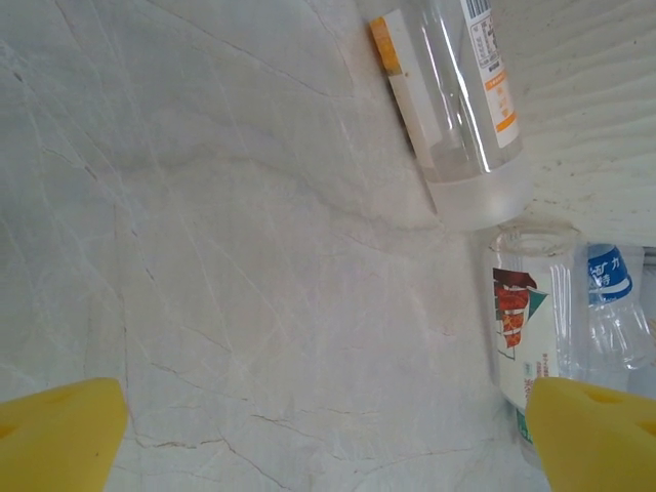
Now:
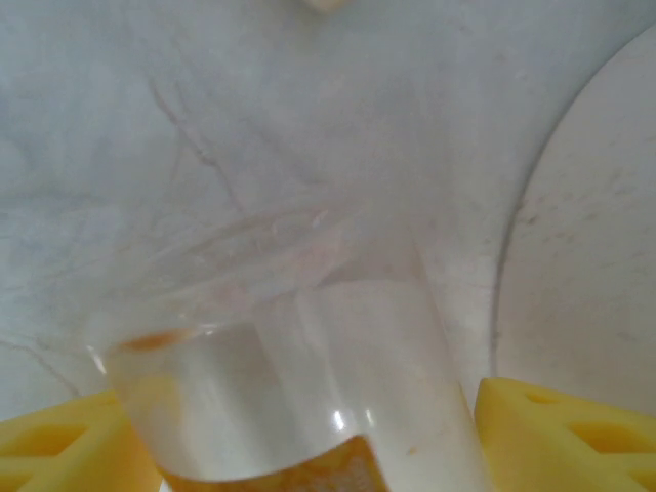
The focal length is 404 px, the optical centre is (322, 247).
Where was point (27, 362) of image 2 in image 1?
[333, 40]
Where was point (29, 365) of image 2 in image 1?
[334, 41]
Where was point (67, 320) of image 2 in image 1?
[344, 27]
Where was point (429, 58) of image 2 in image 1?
out of view
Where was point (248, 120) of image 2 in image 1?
out of view
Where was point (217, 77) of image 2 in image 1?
out of view
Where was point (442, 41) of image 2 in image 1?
out of view
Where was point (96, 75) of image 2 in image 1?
out of view
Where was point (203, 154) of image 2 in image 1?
out of view
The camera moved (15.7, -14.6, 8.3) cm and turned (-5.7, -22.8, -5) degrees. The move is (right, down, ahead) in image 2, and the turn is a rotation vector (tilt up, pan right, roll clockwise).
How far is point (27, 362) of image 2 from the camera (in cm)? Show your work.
Same point in image 1: (333, 40)
Lens distortion: small
Corrected for the turn = (333, 40) rotated by (5.7, 22.8, 5) degrees = (536, -31)
Shift in x = 536 − 27 = 509 px
Pixels from centre = 536 − 322 = 214 px
Depth = (focal length × move right − pixels from centre × move ahead) ÷ shift = (404 × 15.7 − 214 × 8.3) ÷ 509 = (6342.8 − 1776.2) ÷ 509 = 4566.6 ÷ 509 = 9.0 cm
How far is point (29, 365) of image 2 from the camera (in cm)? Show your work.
Same point in image 1: (334, 41)
Lens distortion: small
Corrected for the turn = (334, 41) rotated by (5.7, 22.8, 5) degrees = (537, -30)
Shift in x = 537 − 29 = 508 px
Pixels from centre = 537 − 322 = 215 px
Depth = (focal length × move right − pixels from centre × move ahead) ÷ shift = (404 × 15.7 − 215 × 8.3) ÷ 508 = (6342.8 − 1784.5) ÷ 508 = 4558.3 ÷ 508 = 9.0 cm
